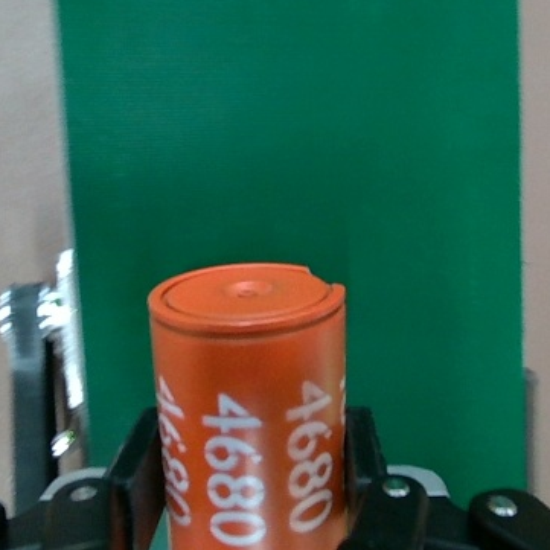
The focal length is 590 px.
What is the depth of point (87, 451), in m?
0.178
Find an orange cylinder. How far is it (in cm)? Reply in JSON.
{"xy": [247, 337], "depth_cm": 12.1}
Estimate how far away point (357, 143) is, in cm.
18.8
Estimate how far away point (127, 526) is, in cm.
12.1
